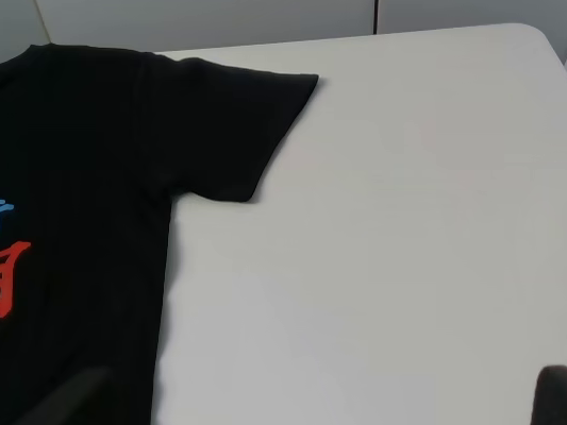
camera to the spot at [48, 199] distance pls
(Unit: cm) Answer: 52.4 centimetres
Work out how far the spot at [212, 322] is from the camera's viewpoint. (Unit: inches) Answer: 17.1 inches
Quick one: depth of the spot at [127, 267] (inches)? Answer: 18.5 inches
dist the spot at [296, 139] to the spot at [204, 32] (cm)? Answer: 27.2 centimetres
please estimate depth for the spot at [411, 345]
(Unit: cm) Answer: 41.1 centimetres
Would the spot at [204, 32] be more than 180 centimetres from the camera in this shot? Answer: No
